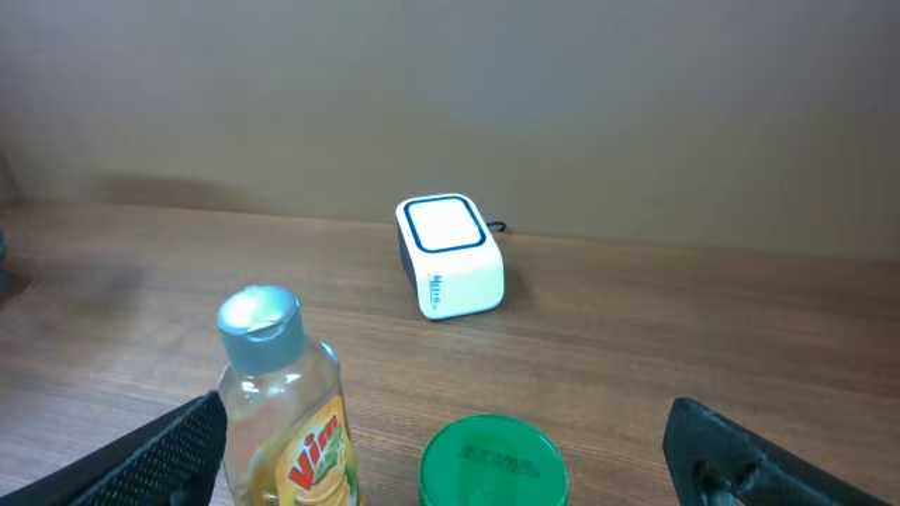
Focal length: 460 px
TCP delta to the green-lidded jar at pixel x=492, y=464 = 21 mm right, 100 mm down and 74 mm forward
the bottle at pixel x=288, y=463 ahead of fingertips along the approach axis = 65 mm
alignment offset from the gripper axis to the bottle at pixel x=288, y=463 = 67 mm left and 90 mm down
